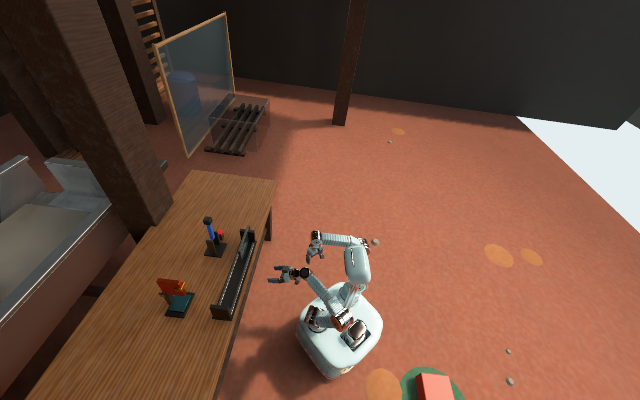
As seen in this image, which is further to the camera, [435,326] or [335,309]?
[435,326]

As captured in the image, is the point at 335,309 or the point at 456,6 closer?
the point at 335,309

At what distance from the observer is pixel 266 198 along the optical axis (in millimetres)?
2236

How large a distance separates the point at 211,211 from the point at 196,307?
0.775 meters

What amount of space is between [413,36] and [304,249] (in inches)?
200.28

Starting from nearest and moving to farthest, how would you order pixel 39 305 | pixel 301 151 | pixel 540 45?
pixel 39 305 → pixel 301 151 → pixel 540 45

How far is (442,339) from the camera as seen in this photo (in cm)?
230.7

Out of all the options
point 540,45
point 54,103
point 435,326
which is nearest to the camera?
point 54,103

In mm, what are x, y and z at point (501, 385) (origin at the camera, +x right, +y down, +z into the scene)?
(1461, 1493, 2097)

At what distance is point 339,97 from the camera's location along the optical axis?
460.2 centimetres

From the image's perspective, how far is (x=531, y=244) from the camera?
3.267m

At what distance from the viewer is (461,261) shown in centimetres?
295.5

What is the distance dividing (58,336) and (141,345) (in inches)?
51.33

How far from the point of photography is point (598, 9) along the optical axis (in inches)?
190.68

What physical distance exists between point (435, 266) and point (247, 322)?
2021mm

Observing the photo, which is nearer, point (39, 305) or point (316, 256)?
point (39, 305)

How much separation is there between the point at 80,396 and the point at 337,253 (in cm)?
212.2

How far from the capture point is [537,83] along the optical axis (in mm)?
5777

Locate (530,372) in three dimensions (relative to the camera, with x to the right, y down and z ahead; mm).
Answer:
(1770, 1450, 2190)

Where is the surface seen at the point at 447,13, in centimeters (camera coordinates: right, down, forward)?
(247.3, -361.7, 505.3)

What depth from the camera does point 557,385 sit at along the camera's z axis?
2141 mm

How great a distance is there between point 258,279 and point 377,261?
49.71 inches

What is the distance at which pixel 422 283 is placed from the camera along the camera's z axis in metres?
2.694
